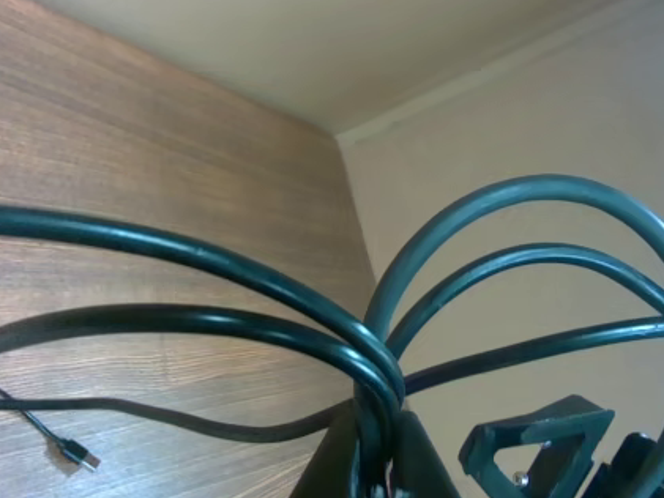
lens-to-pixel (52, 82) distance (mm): 514
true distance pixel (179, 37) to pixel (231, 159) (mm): 159
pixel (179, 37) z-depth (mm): 643
